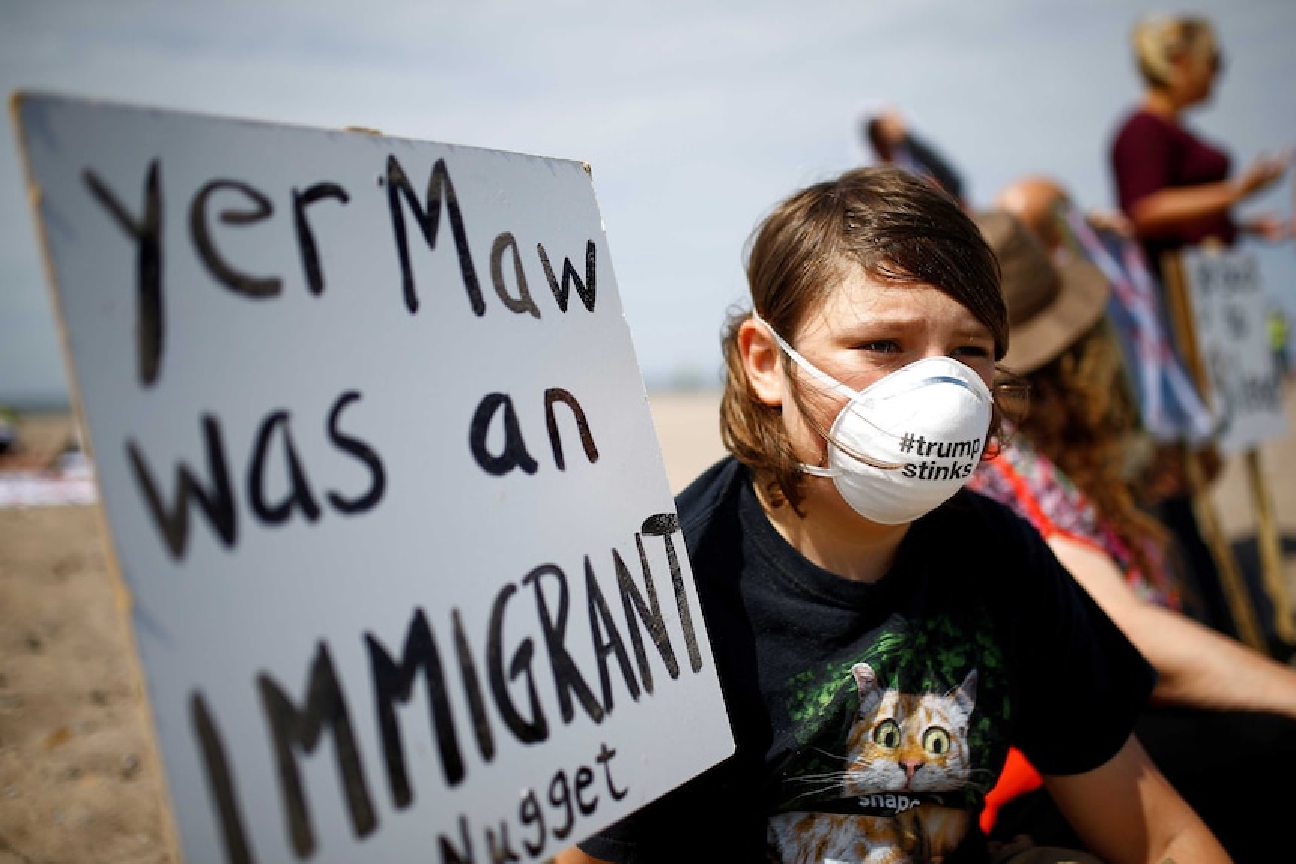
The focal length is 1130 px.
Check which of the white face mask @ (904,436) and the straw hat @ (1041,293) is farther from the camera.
the straw hat
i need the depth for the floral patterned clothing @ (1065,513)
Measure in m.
roughly 1.180m
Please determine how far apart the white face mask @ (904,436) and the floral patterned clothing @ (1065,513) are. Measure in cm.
roughly 43.2cm
